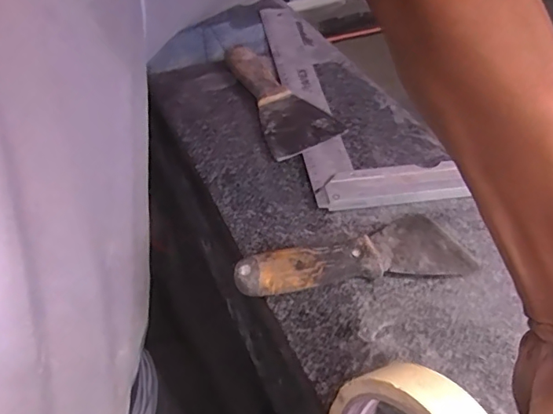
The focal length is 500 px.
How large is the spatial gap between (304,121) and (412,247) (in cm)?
16.8

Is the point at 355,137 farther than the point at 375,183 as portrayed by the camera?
Yes

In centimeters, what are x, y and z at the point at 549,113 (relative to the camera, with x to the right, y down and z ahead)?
(12.0, -4.1, 22.3)

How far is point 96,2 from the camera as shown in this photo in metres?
0.204

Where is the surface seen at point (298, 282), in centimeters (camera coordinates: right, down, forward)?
(1.5, 5.2, 34.5)

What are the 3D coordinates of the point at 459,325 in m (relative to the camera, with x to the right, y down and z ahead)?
(0.124, 0.080, 0.341)

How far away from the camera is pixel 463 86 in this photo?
249 mm

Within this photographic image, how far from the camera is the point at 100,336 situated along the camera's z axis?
0.305 meters

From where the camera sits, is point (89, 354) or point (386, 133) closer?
point (89, 354)

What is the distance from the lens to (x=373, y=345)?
330 millimetres

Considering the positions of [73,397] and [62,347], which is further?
[73,397]

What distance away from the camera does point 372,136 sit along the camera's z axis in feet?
1.573

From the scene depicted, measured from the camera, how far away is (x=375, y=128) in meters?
0.490

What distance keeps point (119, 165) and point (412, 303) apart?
0.221 metres

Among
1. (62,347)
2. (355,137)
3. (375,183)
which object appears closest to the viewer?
(62,347)

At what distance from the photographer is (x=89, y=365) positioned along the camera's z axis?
308 mm

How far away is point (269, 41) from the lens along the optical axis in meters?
0.593

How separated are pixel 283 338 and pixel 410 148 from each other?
9.17 inches

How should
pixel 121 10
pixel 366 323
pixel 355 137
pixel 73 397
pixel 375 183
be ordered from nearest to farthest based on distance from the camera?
pixel 121 10 → pixel 73 397 → pixel 366 323 → pixel 375 183 → pixel 355 137

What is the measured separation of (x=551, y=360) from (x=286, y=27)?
0.517 meters

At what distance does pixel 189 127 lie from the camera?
48.7 cm

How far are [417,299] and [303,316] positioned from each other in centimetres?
8.2

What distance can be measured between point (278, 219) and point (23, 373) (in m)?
0.214
